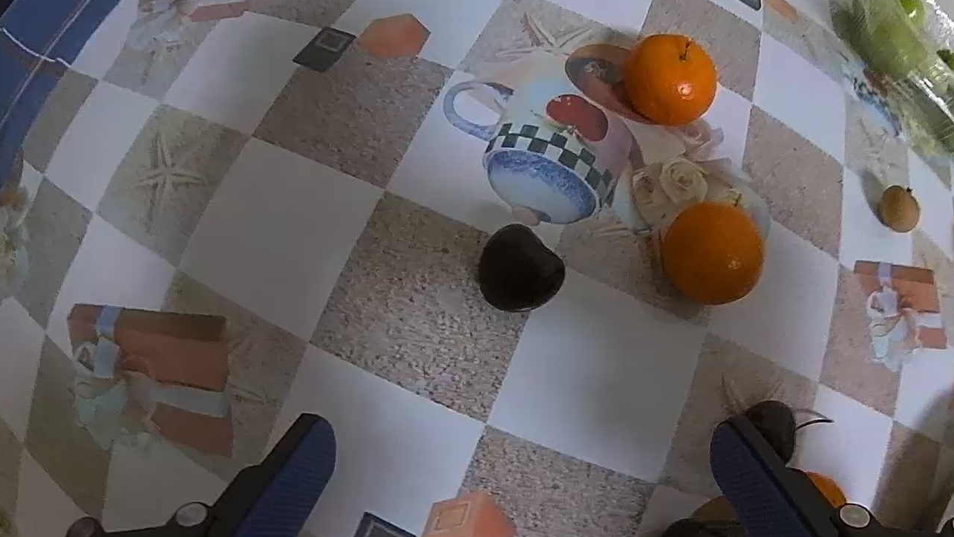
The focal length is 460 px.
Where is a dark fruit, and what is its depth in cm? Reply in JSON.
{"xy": [522, 272], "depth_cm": 14.2}
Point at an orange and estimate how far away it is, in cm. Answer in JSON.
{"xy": [712, 252], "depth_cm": 14.2}
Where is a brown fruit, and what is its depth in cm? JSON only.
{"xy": [897, 205], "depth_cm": 18.1}
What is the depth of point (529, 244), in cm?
14.3
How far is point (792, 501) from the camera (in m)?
0.07
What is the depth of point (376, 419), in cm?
14.3
